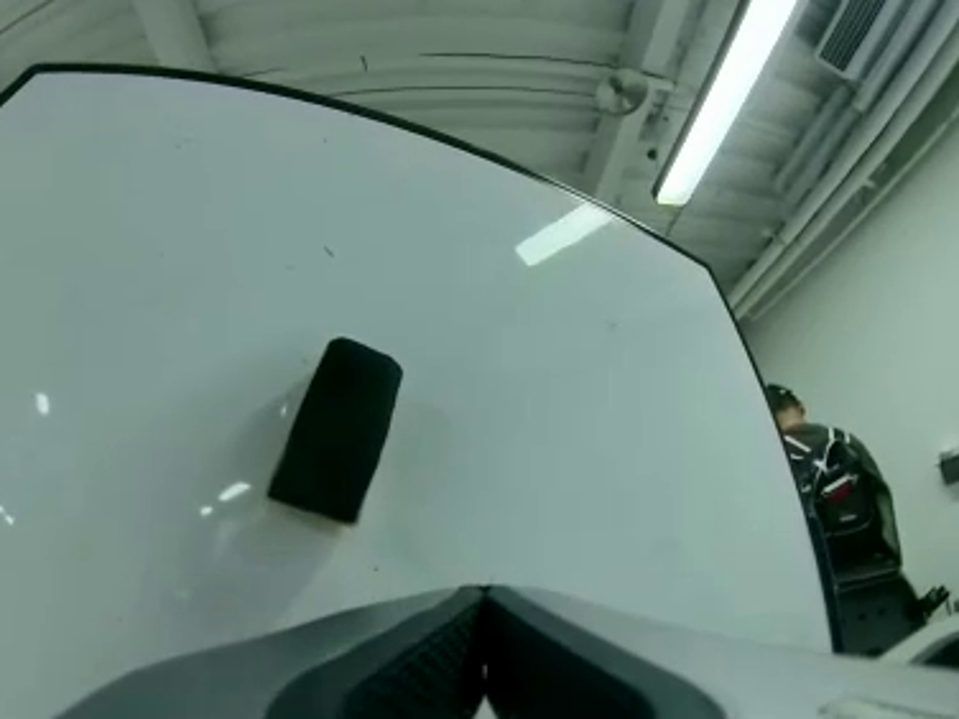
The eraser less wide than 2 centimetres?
no

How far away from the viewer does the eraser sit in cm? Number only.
21.1

